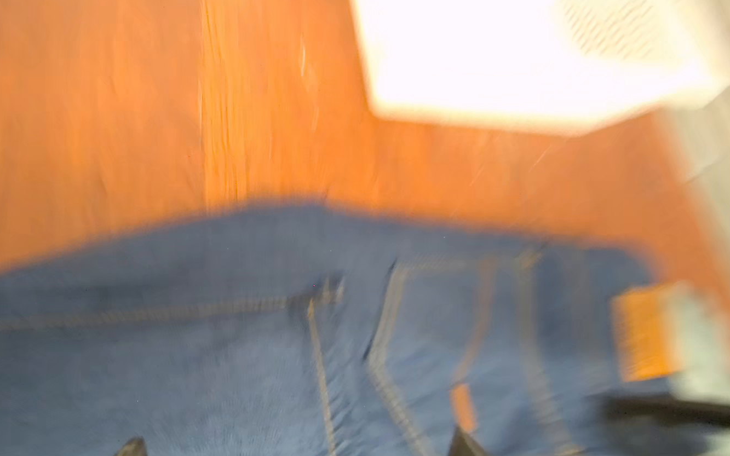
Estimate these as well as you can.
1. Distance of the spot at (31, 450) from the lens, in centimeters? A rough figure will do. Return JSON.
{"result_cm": 18}
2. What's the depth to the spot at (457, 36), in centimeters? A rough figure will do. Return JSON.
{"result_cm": 47}
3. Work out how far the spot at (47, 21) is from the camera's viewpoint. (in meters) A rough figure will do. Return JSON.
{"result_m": 0.27}
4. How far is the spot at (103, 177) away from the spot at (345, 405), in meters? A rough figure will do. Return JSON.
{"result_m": 0.24}
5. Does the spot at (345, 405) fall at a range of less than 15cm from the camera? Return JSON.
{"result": false}
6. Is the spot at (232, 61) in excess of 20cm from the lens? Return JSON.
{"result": true}
